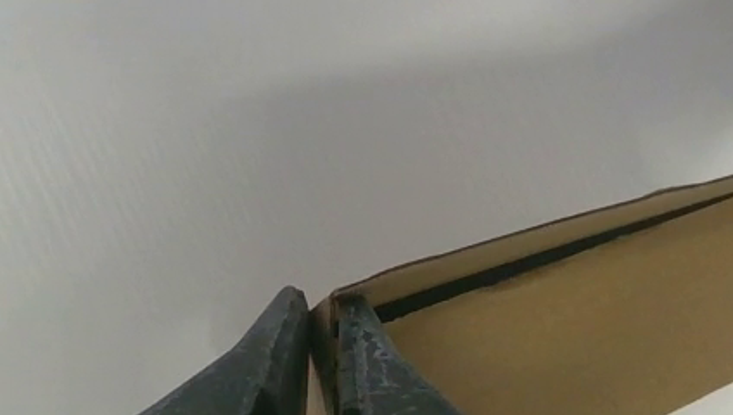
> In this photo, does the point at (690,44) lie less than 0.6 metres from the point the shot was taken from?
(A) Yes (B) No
A
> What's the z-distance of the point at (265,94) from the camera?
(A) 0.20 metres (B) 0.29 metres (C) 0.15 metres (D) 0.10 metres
B
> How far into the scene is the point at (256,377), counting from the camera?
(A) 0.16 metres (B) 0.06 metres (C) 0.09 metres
C
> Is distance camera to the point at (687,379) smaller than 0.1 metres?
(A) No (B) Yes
A
